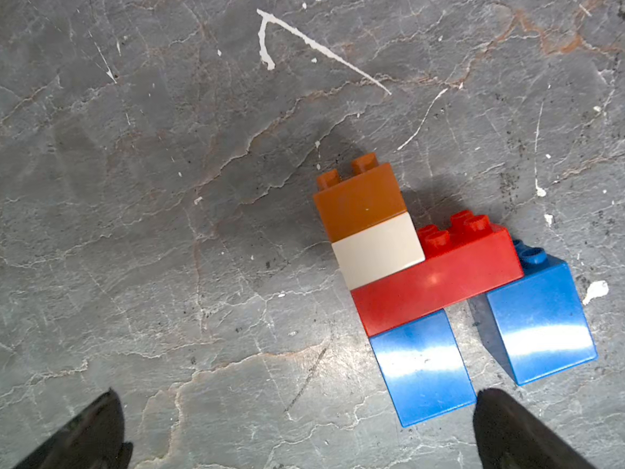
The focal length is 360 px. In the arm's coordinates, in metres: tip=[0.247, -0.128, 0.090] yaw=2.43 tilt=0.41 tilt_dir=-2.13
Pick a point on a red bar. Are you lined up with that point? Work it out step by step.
Red bar: pixel (438, 280)
Going straight down, the gripper lands at: (315, 316)
Gap right in the picture ~ 0.048 m
Gap up in the picture ~ 0.024 m
Picture right, in the arm's axes = (cos(yaw), sin(yaw)) = (cos(2.43), sin(2.43)) = (-0.757, 0.653)
Picture up, in the arm's axes = (-sin(yaw), cos(yaw)) = (-0.653, -0.757)
Move = gap right * picture right + gap up * picture up = 0.048 * (-0.757, 0.653) + 0.024 * (-0.653, -0.757) = (-0.052, 0.013) m
Goal = tip + move = (0.247, -0.128) + (-0.052, 0.013) = (0.195, -0.115) m
Length of the move = sqrt((-0.052)**2 + 0.013**2) = 0.054 m
Lined up (within 0.02 m)? 0.054 >= 0.02, so no
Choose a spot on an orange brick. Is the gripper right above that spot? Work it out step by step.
Orange brick: pixel (360, 201)
Going straight down, the gripper lands at: (315, 316)
Gap right in the picture ~ 0.018 m
Gap up in the picture ~ 0.053 m
Picture right, in the arm's axes = (cos(yaw), sin(yaw)) = (cos(2.43), sin(2.43)) = (-0.757, 0.653)
Picture up, in the arm's axes = (-sin(yaw), cos(yaw)) = (-0.653, -0.757)
Move = gap right * picture right + gap up * picture up = 0.018 * (-0.757, 0.653) + 0.053 * (-0.653, -0.757) = (-0.048, -0.028) m
Goal = tip + move = (0.247, -0.128) + (-0.048, -0.028) = (0.199, -0.156) m
Length of the move = sqrt((-0.048)**2 + (-0.028)**2) = 0.056 m
Lined up (within 0.02 m)? 0.056 >= 0.02, so no
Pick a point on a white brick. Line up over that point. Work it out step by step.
White brick: pixel (377, 251)
Going straight down, the gripper lands at: (315, 316)
Gap right in the picture ~ 0.025 m
Gap up in the picture ~ 0.034 m
Picture right, in the arm's axes = (cos(yaw), sin(yaw)) = (cos(2.43), sin(2.43)) = (-0.757, 0.653)
Picture up, in the arm's axes = (-sin(yaw), cos(yaw)) = (-0.653, -0.757)
Move = gap right * picture right + gap up * picture up = 0.025 * (-0.757, 0.653) + 0.034 * (-0.653, -0.757) = (-0.041, -0.009) m
Goal = tip + move = (0.247, -0.128) + (-0.041, -0.009) = (0.206, -0.137) m
Length of the move = sqrt((-0.041)**2 + (-0.009)**2) = 0.042 m
Already lined up (within 0.02 m)? 0.042 >= 0.02, so no
